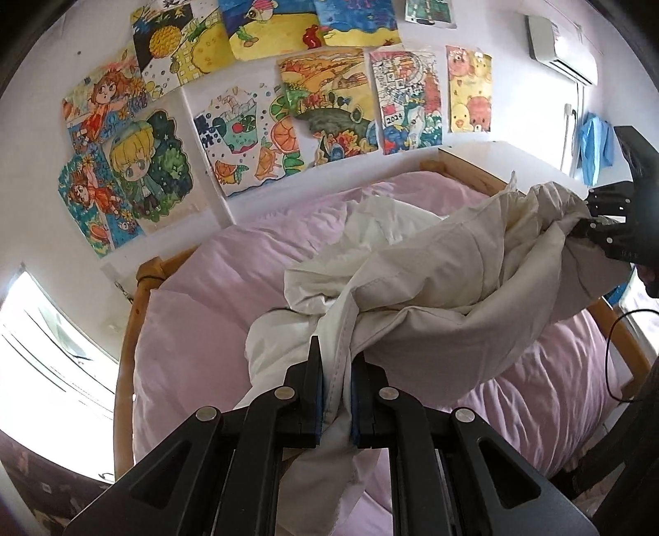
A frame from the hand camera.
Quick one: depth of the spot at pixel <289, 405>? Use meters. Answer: Depth: 0.071 meters.
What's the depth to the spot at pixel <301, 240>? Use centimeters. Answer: About 61.6 centimeters from the camera.
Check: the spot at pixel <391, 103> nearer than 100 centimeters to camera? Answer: yes
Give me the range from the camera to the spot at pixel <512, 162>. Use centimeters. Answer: Maybe 67.3 centimeters.
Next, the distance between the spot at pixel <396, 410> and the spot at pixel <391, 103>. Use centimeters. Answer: Close to 88.0 centimeters.
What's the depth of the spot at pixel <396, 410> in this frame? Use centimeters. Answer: About 6.7 centimeters.
